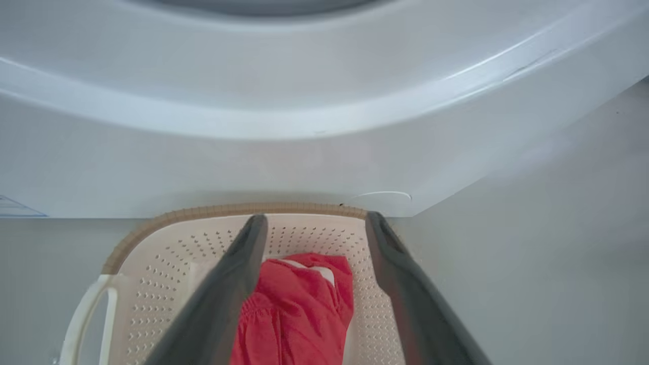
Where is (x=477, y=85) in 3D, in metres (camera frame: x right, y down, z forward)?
(0.104, -0.074, 0.165)

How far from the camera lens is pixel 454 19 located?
0.138 metres

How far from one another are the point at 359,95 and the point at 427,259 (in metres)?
0.366

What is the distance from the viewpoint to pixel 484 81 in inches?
6.40

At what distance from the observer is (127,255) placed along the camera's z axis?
21.2 centimetres

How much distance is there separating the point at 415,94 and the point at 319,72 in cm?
7.2

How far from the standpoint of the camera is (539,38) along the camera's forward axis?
0.455ft

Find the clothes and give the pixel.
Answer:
(294, 304)

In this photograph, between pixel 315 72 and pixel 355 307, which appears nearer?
pixel 315 72

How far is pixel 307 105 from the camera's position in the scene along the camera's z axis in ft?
0.617

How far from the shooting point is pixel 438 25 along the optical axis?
0.464 ft

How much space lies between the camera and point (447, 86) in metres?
0.171

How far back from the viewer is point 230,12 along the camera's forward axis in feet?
0.455

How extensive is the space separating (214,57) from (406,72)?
13.3 centimetres

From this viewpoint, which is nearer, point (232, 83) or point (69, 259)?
point (232, 83)

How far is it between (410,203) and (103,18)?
37.3 centimetres

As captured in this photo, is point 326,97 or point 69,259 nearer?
point 326,97

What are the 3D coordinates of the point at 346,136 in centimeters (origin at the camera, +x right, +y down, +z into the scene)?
(1.8, -5.0, 21.1)
